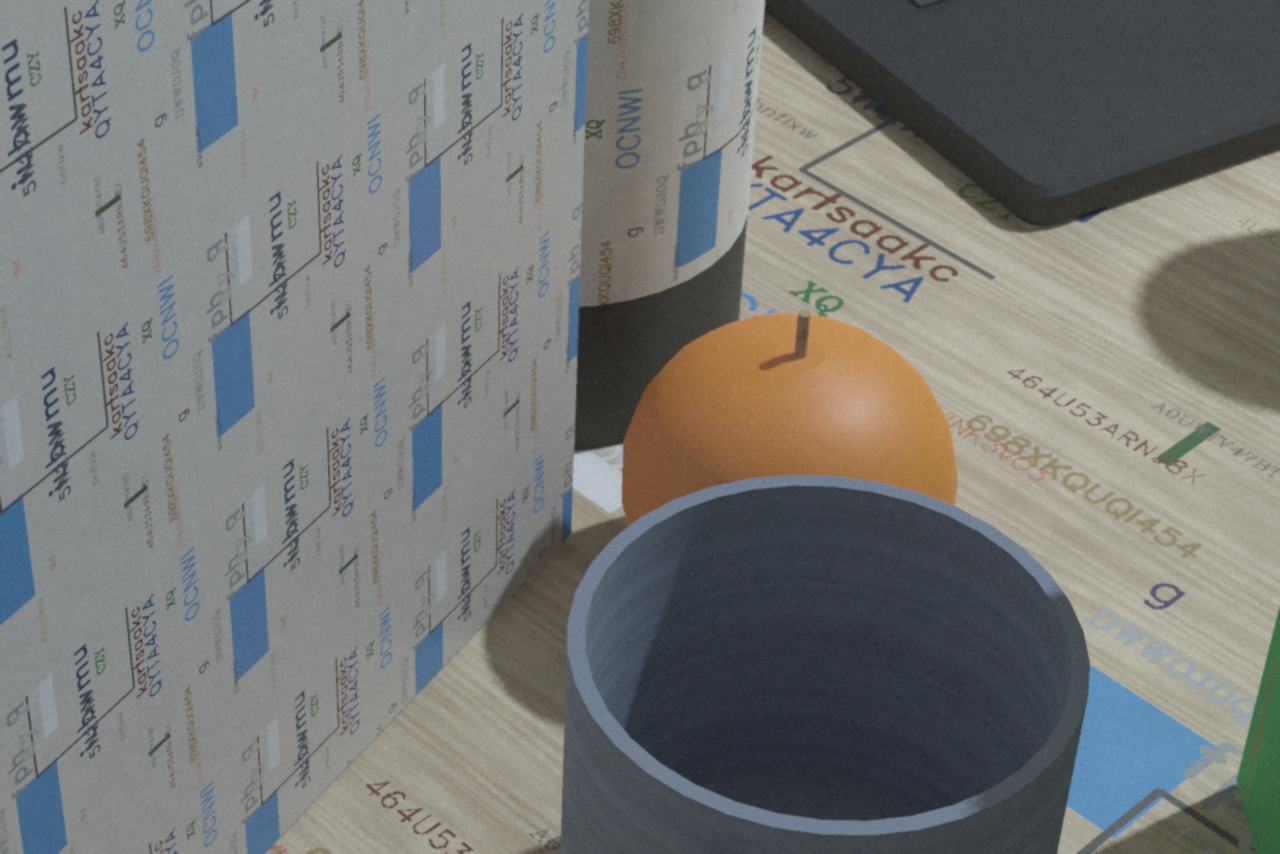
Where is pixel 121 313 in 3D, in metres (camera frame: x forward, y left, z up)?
(0.418, 0.078, 0.017)

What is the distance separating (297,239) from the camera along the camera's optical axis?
17.91 inches

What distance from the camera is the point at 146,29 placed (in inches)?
15.65

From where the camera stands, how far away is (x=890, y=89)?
729 millimetres

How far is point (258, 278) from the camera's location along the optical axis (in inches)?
17.66

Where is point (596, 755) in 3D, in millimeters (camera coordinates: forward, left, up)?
(450, 7, -53)

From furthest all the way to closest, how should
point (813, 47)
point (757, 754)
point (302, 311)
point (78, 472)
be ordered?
1. point (813, 47)
2. point (757, 754)
3. point (302, 311)
4. point (78, 472)

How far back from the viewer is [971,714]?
1.672 feet

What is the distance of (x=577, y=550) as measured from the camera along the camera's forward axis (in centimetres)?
59.5

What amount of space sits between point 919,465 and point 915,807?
66 millimetres

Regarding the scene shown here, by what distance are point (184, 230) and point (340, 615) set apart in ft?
0.371

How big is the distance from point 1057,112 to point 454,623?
0.804 ft

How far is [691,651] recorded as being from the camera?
51.2cm

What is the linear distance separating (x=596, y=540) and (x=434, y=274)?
11.3 cm

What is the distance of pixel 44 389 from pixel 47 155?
0.038 meters

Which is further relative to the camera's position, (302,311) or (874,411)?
(874,411)

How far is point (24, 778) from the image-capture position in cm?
44.0

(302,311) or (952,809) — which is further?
(302,311)

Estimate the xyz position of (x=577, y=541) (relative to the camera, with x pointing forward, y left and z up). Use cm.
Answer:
(59.8, 1.3, -2.5)

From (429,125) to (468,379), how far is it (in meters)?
0.065

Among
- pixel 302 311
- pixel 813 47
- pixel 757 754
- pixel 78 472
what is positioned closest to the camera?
pixel 78 472

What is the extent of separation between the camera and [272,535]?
1.584ft
